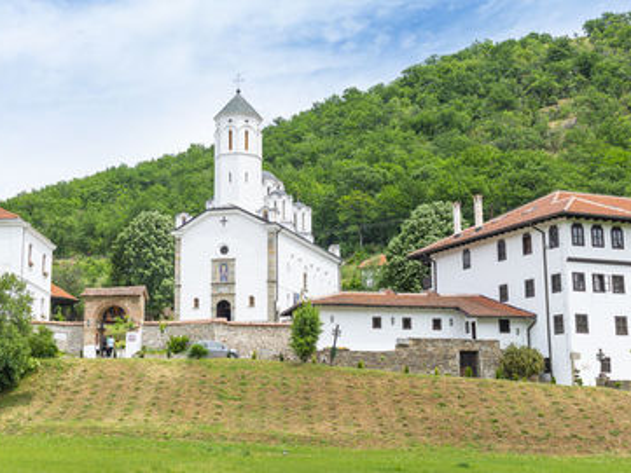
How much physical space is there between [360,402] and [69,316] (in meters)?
28.9

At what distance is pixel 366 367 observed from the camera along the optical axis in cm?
3708

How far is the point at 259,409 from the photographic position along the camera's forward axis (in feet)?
93.2

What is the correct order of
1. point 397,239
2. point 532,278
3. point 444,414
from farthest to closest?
point 397,239 → point 532,278 → point 444,414

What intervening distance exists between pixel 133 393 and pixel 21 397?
3761 mm

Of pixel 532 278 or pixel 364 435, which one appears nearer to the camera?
pixel 364 435

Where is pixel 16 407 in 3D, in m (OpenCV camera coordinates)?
(-9.61, 5.50, 28.77)

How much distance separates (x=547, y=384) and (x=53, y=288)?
30.4 m

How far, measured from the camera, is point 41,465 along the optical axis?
60.7 ft

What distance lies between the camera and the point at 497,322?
40.2 metres

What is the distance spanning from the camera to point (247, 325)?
131ft

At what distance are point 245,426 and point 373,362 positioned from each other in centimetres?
1179

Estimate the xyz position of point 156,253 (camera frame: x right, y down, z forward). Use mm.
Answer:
(-11398, 1248, 64681)

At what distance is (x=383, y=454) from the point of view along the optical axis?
22.8 meters

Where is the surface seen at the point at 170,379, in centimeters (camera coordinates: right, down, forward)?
(-504, 496, 3139)

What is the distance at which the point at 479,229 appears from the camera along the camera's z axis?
4554 centimetres

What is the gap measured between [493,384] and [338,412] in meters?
6.92

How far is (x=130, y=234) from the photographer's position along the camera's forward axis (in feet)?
217

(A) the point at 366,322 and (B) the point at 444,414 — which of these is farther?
(A) the point at 366,322

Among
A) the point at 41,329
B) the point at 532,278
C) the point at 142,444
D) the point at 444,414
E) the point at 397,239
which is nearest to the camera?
the point at 142,444

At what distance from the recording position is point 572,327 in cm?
3827

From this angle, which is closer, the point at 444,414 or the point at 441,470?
the point at 441,470

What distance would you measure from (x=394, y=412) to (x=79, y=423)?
9565 millimetres
